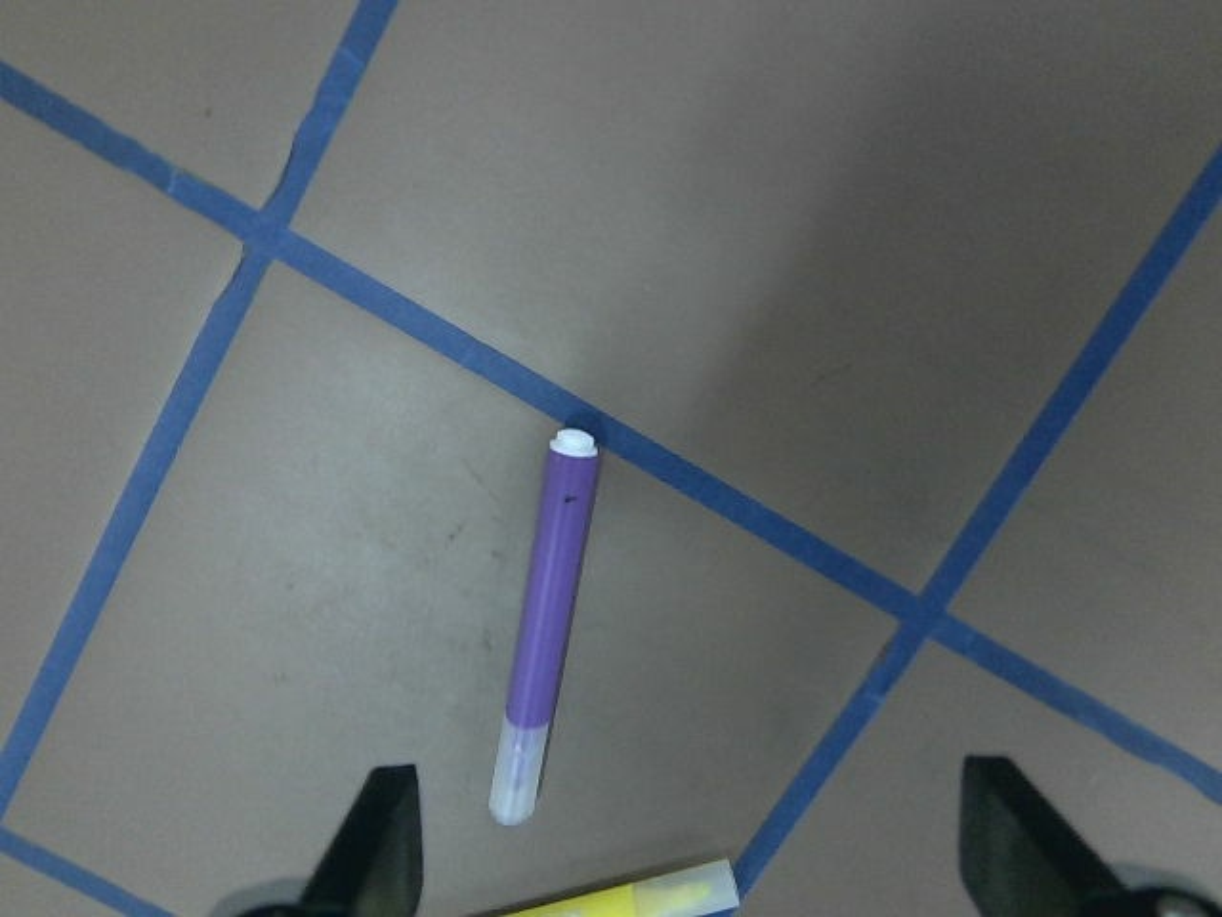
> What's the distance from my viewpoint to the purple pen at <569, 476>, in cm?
approx. 27.3 centimetres
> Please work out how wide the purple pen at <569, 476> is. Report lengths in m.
approx. 0.015 metres
